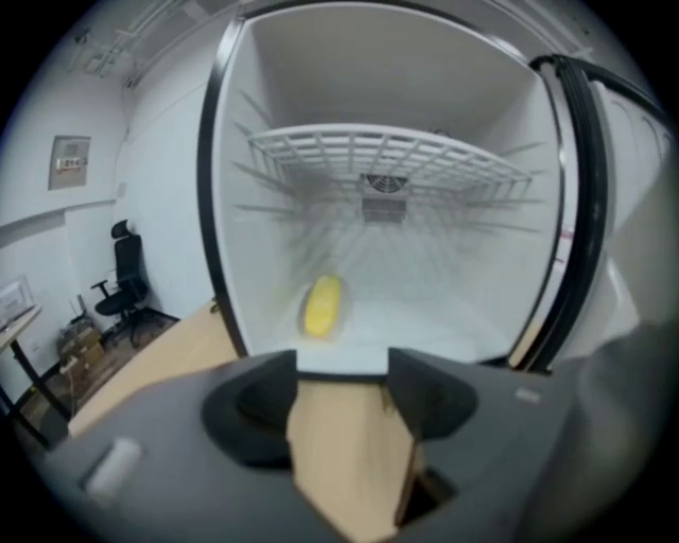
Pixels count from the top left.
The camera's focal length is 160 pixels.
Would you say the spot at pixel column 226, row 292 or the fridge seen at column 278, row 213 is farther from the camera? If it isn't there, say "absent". The fridge seen at column 278, row 213 is further away.
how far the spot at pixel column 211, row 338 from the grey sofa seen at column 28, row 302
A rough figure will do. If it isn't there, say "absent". absent
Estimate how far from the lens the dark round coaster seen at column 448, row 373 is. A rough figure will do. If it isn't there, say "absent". absent
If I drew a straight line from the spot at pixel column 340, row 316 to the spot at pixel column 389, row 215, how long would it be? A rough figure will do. About 9 inches apart.
